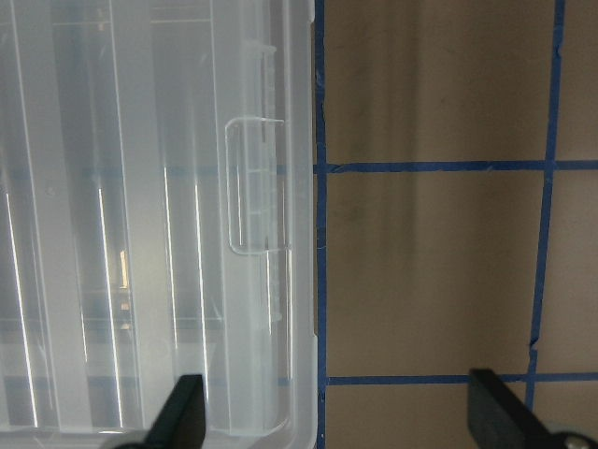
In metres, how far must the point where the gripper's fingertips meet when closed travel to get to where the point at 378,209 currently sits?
0.317

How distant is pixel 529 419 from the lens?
4.44 inches

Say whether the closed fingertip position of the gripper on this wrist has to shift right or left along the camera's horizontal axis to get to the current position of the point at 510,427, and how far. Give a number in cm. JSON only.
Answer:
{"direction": "right", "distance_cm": 4.4}

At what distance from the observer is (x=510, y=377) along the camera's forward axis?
49.3 cm

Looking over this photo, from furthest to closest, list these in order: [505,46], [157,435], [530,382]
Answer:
[530,382] → [505,46] → [157,435]

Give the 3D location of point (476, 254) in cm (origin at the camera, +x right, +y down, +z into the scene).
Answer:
(19.0, 3.3, 46.9)

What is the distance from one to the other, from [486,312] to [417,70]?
270 mm

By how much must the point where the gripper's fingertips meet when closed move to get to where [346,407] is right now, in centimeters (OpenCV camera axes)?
(4.0, 15.3, 34.1)

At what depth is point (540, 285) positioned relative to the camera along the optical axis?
1.555ft

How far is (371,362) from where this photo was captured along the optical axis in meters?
0.491

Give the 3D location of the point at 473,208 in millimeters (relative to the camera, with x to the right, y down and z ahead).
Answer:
(182, -17, 460)

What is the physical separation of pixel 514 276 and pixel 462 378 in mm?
130

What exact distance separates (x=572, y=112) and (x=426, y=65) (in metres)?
0.158

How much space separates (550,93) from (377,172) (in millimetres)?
191

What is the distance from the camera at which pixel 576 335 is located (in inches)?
19.06

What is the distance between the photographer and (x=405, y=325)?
483mm

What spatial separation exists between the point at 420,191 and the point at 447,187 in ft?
0.093

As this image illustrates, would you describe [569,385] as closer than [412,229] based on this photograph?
No

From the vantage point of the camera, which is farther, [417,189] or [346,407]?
[346,407]

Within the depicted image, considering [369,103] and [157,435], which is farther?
[369,103]

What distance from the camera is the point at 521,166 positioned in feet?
1.481

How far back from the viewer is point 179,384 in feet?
0.443

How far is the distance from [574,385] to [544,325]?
0.085m

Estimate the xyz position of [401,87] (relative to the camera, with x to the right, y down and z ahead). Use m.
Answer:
(0.101, -0.138, 0.438)

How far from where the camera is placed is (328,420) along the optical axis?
50.4 cm

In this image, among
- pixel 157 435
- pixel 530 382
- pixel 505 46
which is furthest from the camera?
pixel 530 382

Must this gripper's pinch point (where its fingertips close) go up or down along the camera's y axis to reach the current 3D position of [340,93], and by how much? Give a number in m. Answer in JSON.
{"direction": "up", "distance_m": 0.190}
